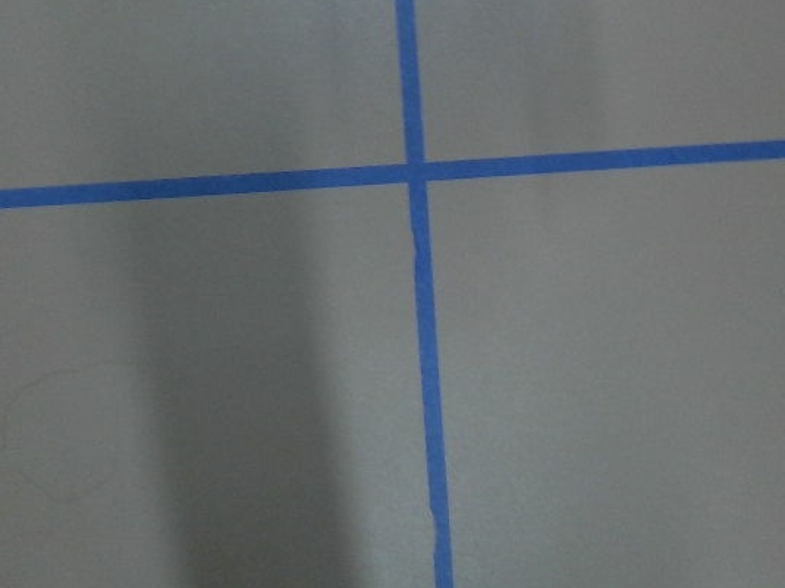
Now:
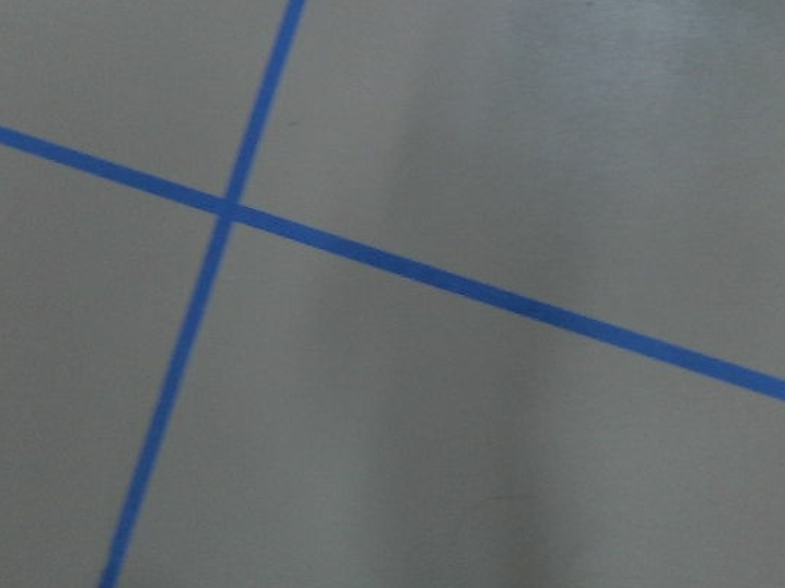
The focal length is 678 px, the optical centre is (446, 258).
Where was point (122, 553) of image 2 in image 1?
out of view
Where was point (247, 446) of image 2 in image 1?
out of view
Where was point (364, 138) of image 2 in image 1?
out of view
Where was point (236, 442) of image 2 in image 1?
out of view
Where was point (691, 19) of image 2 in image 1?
out of view
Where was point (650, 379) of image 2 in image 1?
[139, 219]
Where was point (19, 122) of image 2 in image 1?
out of view
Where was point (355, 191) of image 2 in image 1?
out of view
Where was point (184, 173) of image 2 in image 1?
out of view
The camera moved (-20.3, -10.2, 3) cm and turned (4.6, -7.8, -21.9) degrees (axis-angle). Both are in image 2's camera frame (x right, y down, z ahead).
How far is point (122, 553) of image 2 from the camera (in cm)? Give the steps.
In image 1: out of view, so can't triangulate
Depth ≈ 37.3 cm
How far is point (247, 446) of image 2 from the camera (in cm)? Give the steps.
In image 1: out of view, so can't triangulate
Depth ≈ 36.8 cm
